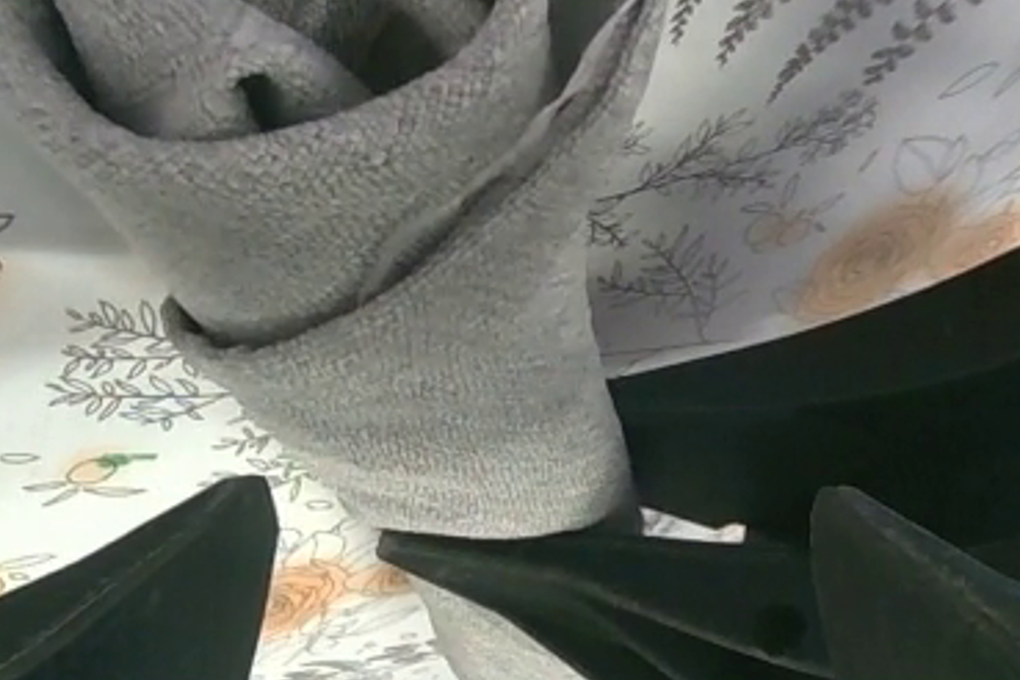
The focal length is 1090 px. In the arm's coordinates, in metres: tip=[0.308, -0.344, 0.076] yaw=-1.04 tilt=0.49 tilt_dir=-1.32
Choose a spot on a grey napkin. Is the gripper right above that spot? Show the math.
Grey napkin: pixel (322, 12)
Where the gripper would land: (494, 427)
Gap right in the image ~ -0.007 m
Gap up in the image ~ 0.062 m
Image right, in the arm's axes = (cos(yaw), sin(yaw)) = (cos(-1.04), sin(-1.04)) = (0.506, -0.862)
Image up, in the arm's axes = (-sin(yaw), cos(yaw)) = (0.862, 0.506)
Move = gap right * image right + gap up * image up = -0.007 * (0.506, -0.862) + 0.062 * (0.862, 0.506) = (0.050, 0.037) m
Goal = tip + move = (0.308, -0.344) + (0.050, 0.037) = (0.358, -0.307) m
Length of the move = sqrt(0.050**2 + 0.037**2) = 0.062 m
Lined up (within 0.02 m)? 0.062 >= 0.02, so no
